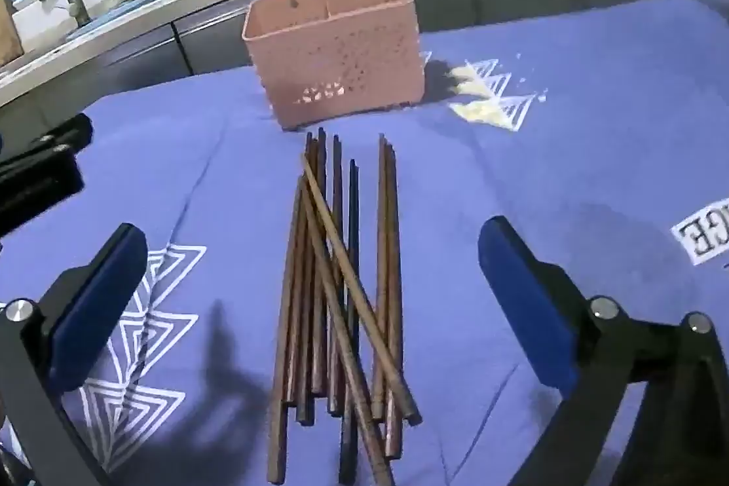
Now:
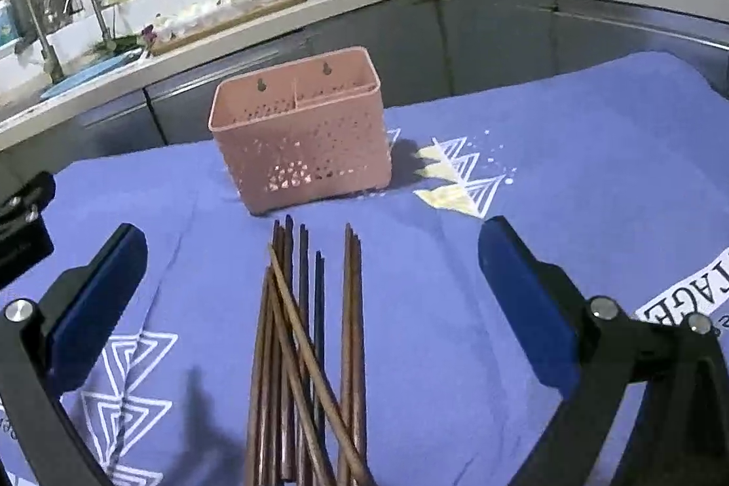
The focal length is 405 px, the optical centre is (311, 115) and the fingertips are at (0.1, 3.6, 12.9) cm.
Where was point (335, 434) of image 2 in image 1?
[371, 341]
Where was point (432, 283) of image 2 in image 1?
[467, 188]
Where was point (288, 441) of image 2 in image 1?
[320, 351]
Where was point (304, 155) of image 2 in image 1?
[338, 69]
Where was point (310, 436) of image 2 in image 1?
[344, 344]
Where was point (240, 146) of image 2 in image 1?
[273, 58]
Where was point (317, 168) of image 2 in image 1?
[350, 81]
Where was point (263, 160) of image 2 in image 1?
[296, 73]
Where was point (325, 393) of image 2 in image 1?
[361, 298]
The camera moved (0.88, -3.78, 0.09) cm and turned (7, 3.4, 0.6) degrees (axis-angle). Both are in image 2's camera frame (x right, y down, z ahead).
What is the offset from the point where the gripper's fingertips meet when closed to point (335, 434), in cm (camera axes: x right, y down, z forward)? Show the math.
In image 1: (371, 341)
Lens distortion: too large to triangulate
Depth ~ 18.0 cm
Right of the camera ~ 1.4 cm
Down from the camera ~ 18.5 cm
Offset = (right, down, depth) - fingertips = (1.4, 18.5, 18.0) - (0.1, 3.6, 12.9) = (1.3, 14.9, 5.1) cm
Between the fingers? no
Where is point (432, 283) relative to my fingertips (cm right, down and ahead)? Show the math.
In image 1: (467, 188)
Lens distortion: too large to triangulate
Depth ~ 27.4 cm
Right of the camera ~ 9.0 cm
Down from the camera ~ 12.5 cm
Offset = (right, down, depth) - fingertips = (9.0, 12.5, 27.4) - (0.1, 3.6, 12.9) = (8.9, 8.9, 14.5) cm
Between the fingers? no
